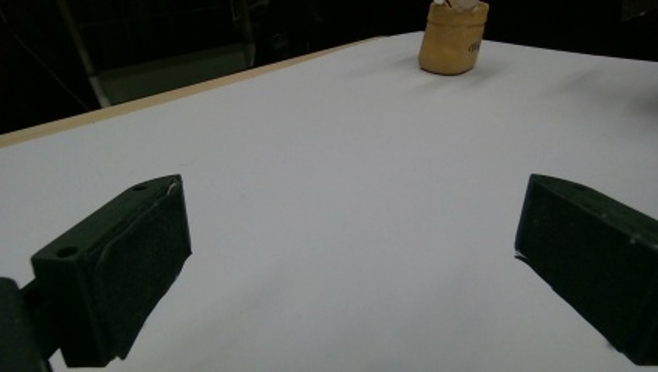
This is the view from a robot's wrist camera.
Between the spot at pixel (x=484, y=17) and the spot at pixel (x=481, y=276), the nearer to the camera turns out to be the spot at pixel (x=481, y=276).
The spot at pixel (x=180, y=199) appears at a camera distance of 4 inches.
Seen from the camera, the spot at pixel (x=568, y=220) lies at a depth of 3 inches.
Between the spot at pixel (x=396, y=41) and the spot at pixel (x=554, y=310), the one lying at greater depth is the spot at pixel (x=396, y=41).
